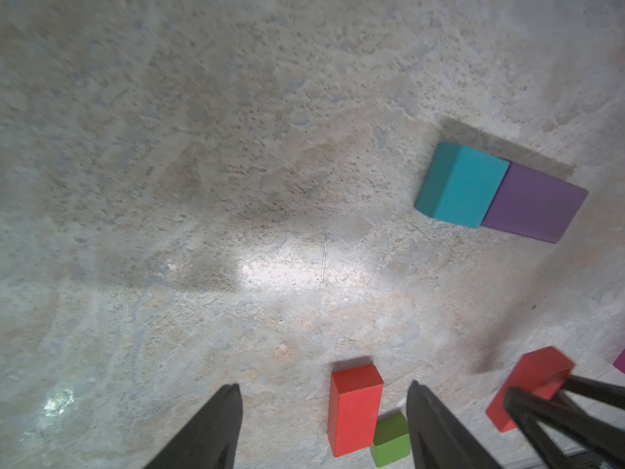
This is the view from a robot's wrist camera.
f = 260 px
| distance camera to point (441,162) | 110 mm |
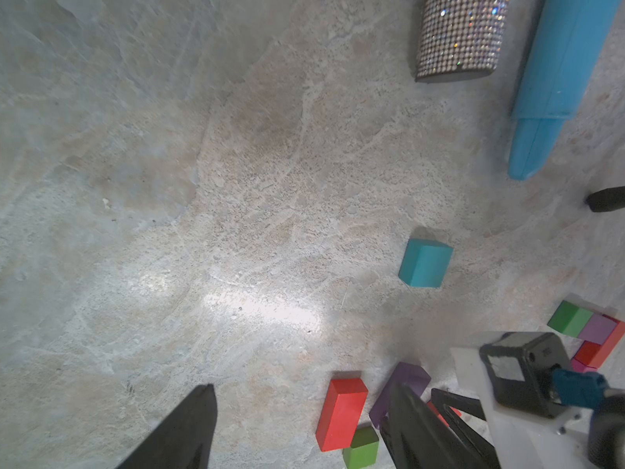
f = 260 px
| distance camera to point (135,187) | 131 mm |
